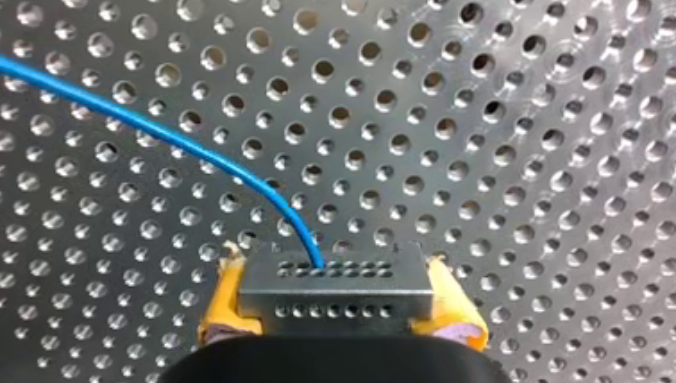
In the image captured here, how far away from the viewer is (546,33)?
0.21 metres

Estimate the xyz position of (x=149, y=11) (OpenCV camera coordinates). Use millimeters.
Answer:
(-73, -70, 211)

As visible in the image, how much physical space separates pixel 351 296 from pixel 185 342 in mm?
191

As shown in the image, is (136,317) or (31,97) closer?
(31,97)

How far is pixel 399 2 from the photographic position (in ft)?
0.69

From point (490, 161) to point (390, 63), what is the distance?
6.1 cm

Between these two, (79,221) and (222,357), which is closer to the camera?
(222,357)

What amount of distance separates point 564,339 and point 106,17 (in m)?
0.26

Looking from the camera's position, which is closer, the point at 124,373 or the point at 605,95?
the point at 605,95

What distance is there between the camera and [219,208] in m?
0.24

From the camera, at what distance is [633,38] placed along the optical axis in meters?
0.21

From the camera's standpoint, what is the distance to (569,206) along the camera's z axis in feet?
0.80

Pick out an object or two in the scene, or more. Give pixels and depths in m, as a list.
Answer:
- grey connector (335, 292): 0.110 m

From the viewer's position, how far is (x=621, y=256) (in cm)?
25.2

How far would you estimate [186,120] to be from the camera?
23.2 centimetres

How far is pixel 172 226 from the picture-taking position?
24.7cm

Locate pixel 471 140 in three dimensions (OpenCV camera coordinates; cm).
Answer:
(5.8, -2.2, 23.5)

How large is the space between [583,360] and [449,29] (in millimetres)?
181
